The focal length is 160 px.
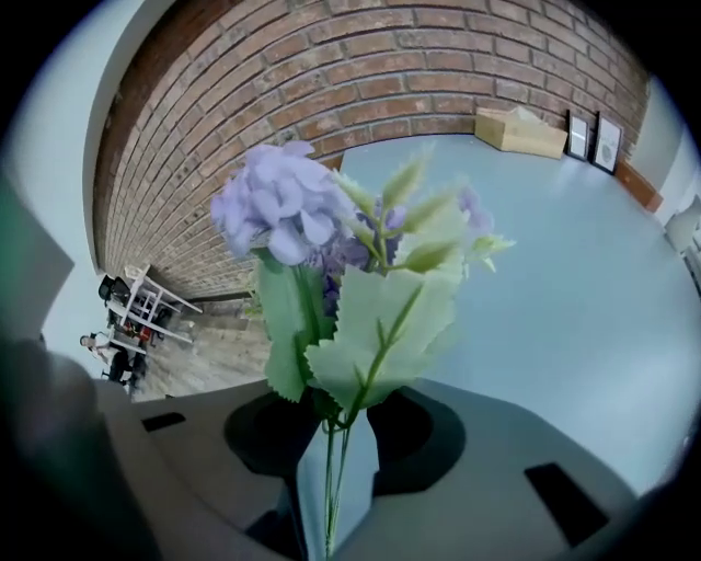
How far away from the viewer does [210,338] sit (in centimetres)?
127.7

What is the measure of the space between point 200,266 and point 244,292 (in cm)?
39.8

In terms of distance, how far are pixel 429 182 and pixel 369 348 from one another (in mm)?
280

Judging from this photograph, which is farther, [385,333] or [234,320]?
[234,320]

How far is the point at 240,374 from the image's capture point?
102.0 cm

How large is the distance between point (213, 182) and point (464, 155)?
796 millimetres

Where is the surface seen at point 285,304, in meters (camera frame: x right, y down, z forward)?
(-0.028, 0.007, 0.069)

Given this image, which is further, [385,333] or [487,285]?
[487,285]

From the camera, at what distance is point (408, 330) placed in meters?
0.062

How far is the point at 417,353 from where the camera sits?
6.4 centimetres

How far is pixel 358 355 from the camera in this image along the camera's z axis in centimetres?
6.6

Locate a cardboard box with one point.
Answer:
(519,132)

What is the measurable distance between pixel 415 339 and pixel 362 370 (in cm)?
2.6

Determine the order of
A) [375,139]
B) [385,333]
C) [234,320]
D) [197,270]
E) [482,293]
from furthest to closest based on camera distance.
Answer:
1. [234,320]
2. [197,270]
3. [375,139]
4. [482,293]
5. [385,333]

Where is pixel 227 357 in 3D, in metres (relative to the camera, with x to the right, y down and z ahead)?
(-1.004, 0.575, 1.119)

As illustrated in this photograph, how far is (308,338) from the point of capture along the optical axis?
7.5cm

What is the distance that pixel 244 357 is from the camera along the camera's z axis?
106.6cm

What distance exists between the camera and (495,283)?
0.124 metres
